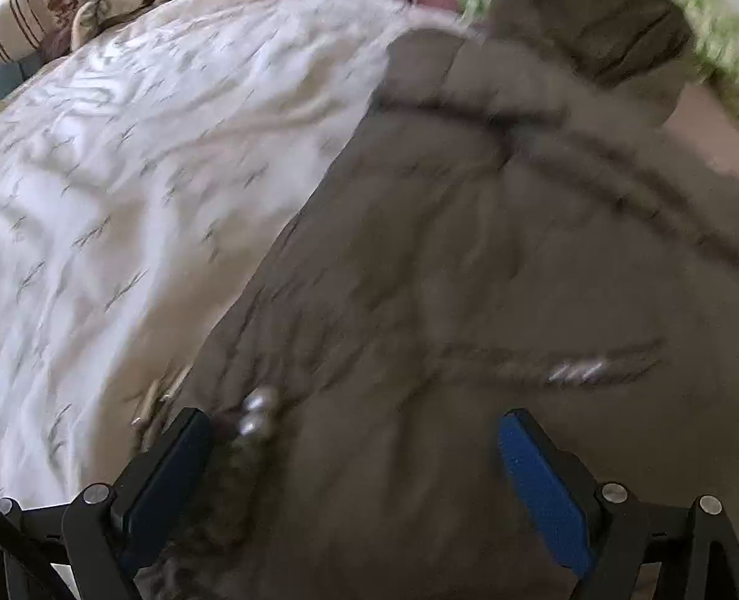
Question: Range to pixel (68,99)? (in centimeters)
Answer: 27.5

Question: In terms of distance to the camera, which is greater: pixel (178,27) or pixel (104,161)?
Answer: pixel (178,27)

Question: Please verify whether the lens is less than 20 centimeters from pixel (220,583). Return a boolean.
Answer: True

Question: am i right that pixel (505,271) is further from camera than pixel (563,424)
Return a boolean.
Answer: True

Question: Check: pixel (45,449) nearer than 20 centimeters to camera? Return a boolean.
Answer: True

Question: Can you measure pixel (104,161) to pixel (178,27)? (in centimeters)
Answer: 32.7

